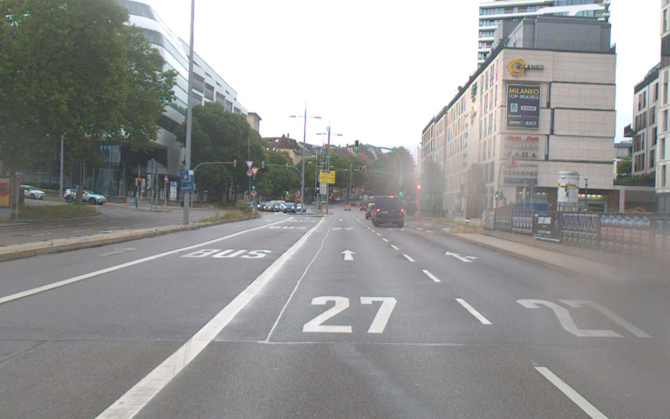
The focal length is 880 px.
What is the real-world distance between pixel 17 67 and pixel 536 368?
51.9m

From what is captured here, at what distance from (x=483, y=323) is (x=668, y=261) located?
7.73 m

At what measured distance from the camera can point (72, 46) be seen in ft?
176

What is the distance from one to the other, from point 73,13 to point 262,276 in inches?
1623

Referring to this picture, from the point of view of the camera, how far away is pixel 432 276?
738 inches

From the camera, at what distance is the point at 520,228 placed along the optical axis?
3272 cm

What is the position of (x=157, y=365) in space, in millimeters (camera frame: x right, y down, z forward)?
(-1658, 1390, 8301)

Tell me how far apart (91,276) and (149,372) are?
1019 cm

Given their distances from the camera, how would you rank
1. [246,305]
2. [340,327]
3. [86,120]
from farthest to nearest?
[86,120], [246,305], [340,327]

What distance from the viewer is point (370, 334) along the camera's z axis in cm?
1026

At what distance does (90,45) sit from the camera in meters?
58.5

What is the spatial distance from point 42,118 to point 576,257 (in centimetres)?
4127

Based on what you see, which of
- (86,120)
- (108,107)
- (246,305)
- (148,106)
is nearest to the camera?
(246,305)

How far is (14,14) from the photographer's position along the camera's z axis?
55.5 metres

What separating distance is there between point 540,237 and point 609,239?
7.75 meters

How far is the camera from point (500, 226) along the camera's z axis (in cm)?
3723

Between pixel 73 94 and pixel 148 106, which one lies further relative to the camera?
pixel 148 106

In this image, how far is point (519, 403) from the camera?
6809 mm

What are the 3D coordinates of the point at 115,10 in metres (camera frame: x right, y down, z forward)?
(-13.62, -11.79, 55.12)

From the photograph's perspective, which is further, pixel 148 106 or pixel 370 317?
pixel 148 106

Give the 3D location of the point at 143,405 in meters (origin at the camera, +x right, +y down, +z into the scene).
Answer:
(-1.42, 1.39, 6.62)

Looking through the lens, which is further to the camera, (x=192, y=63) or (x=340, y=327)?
(x=192, y=63)

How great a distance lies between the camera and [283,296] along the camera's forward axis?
47.2ft
